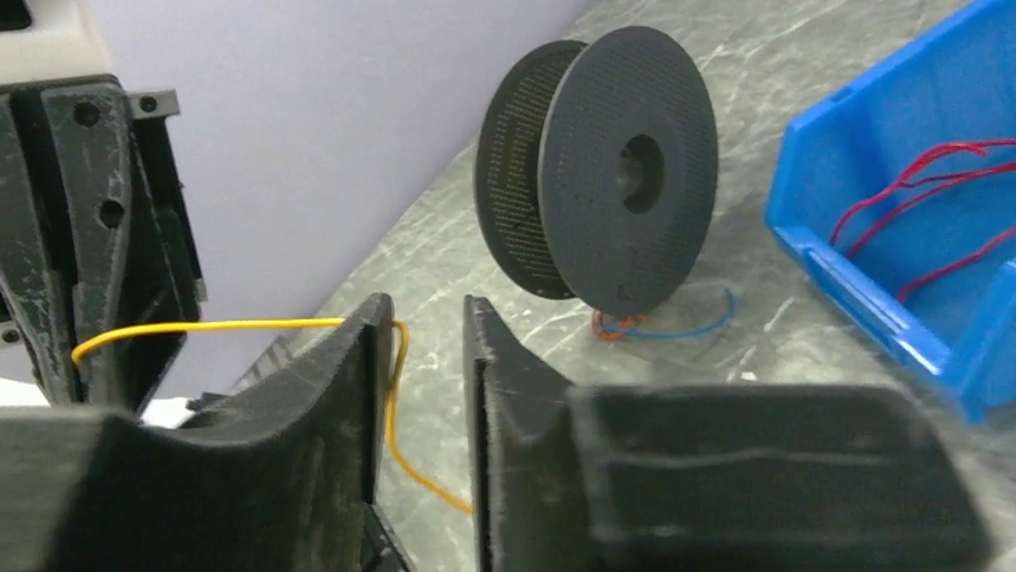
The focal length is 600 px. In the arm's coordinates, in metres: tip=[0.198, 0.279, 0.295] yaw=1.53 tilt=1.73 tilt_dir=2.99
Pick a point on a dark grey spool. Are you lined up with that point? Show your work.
Dark grey spool: at (623, 177)
Where the gripper would land if lowered vertically: below the picture
Gap right in the picture ≈ 0.029 m
Gap up in the picture ≈ 0.251 m
Picture right, in the arm's axes = (cos(yaw), sin(yaw)) = (cos(1.53), sin(1.53)) = (0.041, 0.999)
Picture up, in the arm's axes = (-sin(yaw), cos(yaw)) = (-0.999, 0.041)
Move = gap right × picture right + gap up × picture up = 0.029 × (0.041, 0.999) + 0.251 × (-0.999, 0.041) = (-0.250, 0.039) m
New position = tip + move = (0.198, 0.279) + (-0.250, 0.039) = (-0.052, 0.318) m
Length of the move = √((-0.250)² + 0.039²) = 0.253 m
Lined up (within 0.02 m)? 0.253 ≥ 0.02, so no
